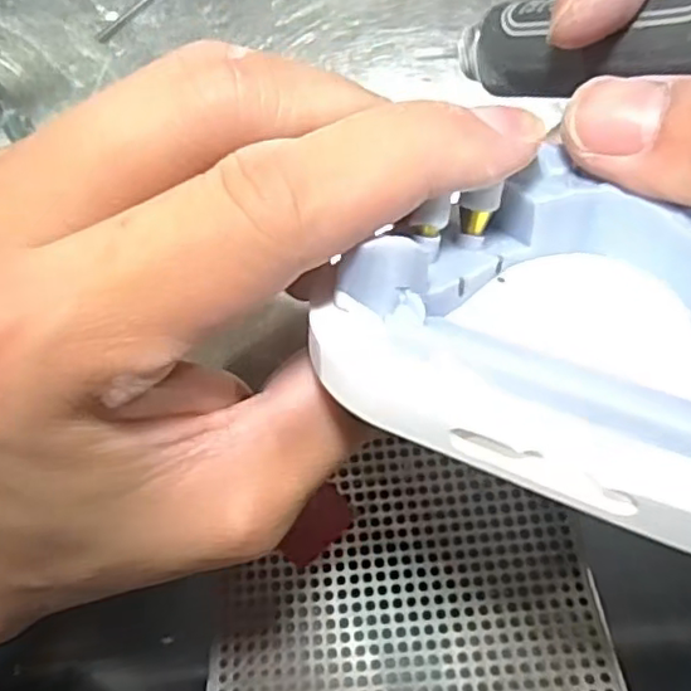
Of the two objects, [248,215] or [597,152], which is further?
[597,152]

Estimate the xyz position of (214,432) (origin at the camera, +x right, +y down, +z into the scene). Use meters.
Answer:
(-0.023, 0.014, 0.128)

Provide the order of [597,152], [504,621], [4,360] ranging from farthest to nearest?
[504,621] → [597,152] → [4,360]

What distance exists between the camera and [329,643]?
0.650ft

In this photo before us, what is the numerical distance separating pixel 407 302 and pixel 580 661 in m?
0.12

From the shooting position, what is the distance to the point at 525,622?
0.638 ft

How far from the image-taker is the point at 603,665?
0.611 feet

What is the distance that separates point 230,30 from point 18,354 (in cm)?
16.9

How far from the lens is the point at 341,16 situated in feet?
0.75

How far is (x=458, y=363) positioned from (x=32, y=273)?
0.201ft

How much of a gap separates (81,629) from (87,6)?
208 millimetres

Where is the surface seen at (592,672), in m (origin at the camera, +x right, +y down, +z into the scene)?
(0.056, 0.075, 0.186)

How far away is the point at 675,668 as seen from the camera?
0.700ft

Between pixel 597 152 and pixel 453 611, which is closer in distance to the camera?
pixel 597 152

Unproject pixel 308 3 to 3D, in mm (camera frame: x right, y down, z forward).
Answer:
(-12, -109, 228)

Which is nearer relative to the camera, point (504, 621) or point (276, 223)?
point (276, 223)

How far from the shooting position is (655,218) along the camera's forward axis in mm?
132

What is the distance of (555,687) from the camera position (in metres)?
0.18

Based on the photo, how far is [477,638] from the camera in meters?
0.19

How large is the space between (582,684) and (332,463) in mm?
93

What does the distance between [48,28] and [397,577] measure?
0.20 meters

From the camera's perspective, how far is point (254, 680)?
19.4 cm

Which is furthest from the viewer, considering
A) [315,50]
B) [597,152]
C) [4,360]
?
[315,50]
